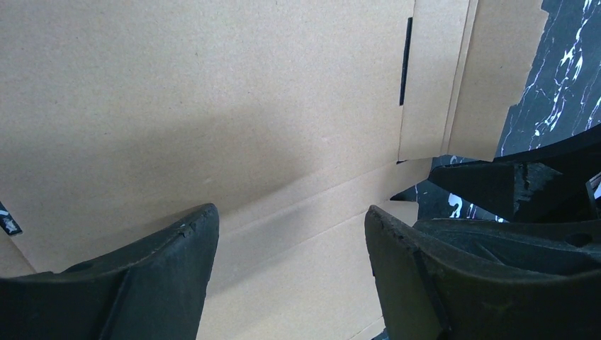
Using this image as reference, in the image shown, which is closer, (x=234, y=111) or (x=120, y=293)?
(x=120, y=293)

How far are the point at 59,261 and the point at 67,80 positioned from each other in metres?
0.071

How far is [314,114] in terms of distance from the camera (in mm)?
157

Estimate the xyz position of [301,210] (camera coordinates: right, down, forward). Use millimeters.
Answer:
(4, 22, 181)

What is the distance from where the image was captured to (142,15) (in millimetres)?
102

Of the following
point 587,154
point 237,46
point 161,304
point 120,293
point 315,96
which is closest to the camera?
point 120,293

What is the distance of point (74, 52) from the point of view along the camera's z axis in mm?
97

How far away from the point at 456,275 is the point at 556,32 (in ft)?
0.958

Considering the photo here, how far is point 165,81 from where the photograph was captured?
114 mm

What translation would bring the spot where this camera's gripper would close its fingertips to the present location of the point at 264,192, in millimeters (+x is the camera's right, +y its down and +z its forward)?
(-14, -8, 12)

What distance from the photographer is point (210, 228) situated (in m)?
0.134

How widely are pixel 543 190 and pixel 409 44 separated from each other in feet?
0.443

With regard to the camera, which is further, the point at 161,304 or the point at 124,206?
the point at 124,206

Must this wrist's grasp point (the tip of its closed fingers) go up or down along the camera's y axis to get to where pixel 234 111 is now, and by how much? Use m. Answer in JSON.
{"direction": "up", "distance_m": 0.044}

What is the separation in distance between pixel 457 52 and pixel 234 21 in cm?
14.5

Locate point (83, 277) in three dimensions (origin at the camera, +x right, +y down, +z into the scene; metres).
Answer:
(-0.041, 0.020, 0.059)

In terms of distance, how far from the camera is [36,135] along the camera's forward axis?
0.330ft

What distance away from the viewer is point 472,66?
187mm

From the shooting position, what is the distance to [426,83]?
0.188m

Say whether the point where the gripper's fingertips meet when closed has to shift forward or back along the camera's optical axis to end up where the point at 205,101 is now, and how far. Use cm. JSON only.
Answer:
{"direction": "back", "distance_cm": 2.5}

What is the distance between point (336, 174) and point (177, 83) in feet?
0.336

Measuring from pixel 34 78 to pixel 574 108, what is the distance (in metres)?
0.467

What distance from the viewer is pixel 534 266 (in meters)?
0.158

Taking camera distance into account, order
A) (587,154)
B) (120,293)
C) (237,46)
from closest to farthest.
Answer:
1. (120,293)
2. (237,46)
3. (587,154)

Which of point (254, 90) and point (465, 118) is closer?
point (254, 90)

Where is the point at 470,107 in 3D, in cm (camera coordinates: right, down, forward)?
(11.3, -4.2, 19.5)

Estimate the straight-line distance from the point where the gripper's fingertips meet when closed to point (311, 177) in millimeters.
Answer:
31
